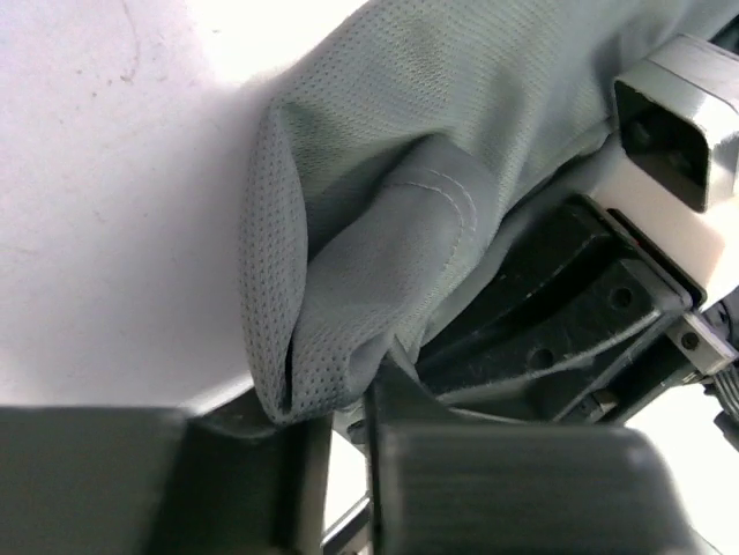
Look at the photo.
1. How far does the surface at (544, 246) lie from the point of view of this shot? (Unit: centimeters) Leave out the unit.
17.0
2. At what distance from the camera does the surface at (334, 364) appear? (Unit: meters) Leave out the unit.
0.088
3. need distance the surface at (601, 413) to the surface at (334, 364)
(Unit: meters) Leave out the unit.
0.129
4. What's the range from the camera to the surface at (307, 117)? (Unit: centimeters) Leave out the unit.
9.1
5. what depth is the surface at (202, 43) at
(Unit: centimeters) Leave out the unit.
7.1
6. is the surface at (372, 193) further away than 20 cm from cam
Nope.
